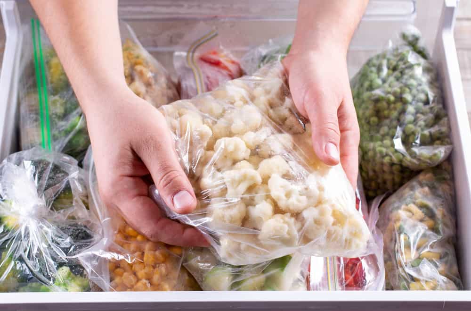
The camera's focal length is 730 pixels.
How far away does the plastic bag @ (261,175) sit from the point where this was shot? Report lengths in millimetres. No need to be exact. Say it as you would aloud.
six hundred seventy millimetres

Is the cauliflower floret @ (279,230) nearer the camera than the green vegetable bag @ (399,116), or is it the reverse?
the cauliflower floret

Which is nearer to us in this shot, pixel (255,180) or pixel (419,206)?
pixel (255,180)

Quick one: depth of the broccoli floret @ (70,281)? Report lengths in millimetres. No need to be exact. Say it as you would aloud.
seven hundred forty-five millimetres

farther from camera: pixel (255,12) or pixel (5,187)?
pixel (255,12)

